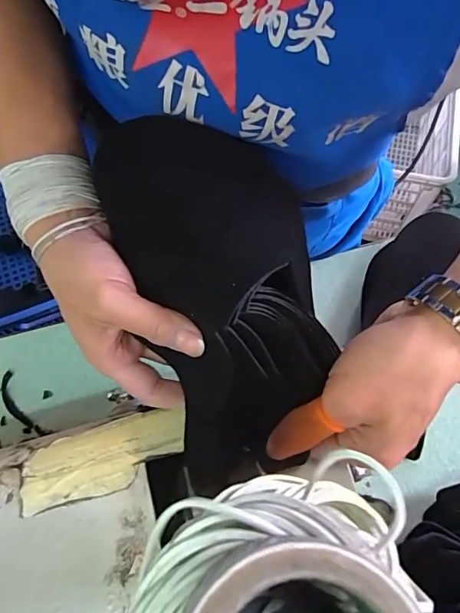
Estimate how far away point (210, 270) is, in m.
0.27
